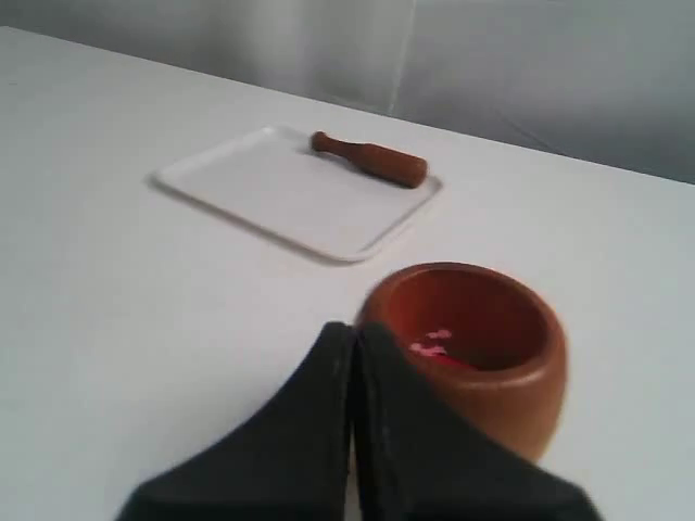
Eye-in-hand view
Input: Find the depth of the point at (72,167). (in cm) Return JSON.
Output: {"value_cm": 56.7}
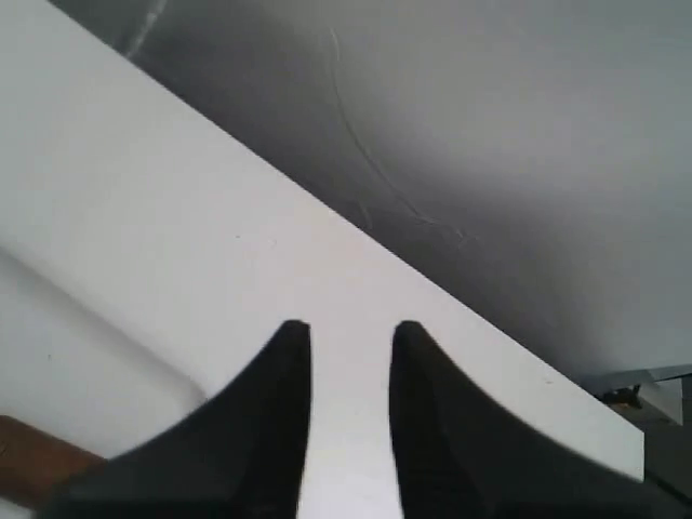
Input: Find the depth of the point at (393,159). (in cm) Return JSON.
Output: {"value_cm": 47.6}
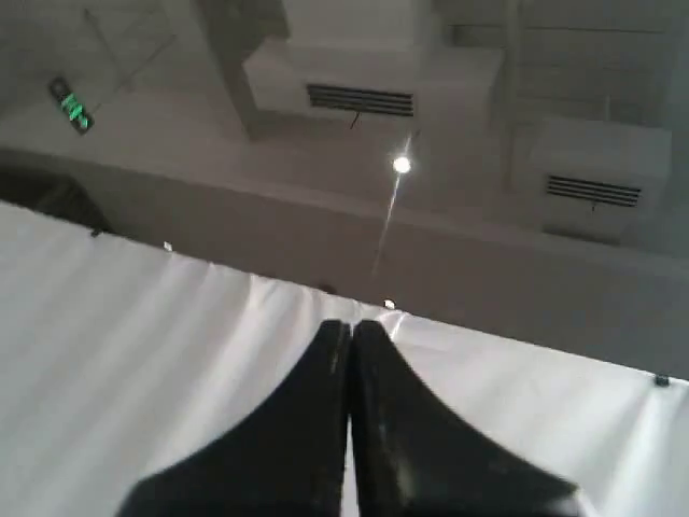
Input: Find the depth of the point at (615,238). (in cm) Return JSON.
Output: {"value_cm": 190.2}
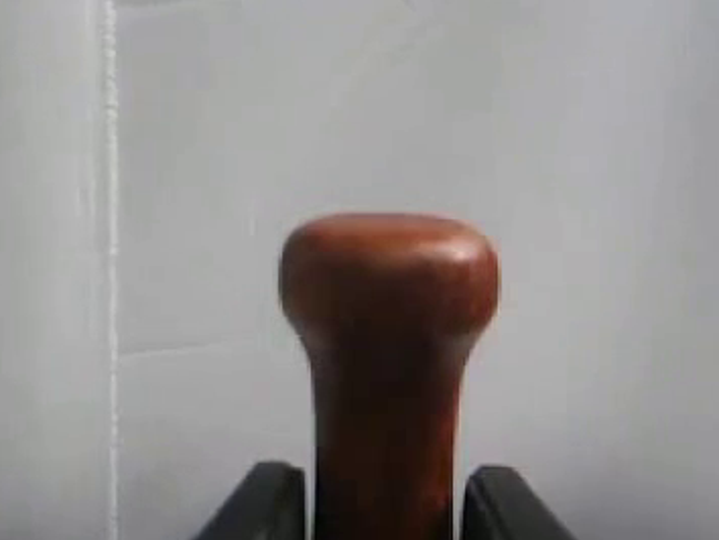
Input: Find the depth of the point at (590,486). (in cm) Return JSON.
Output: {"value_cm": 70.6}
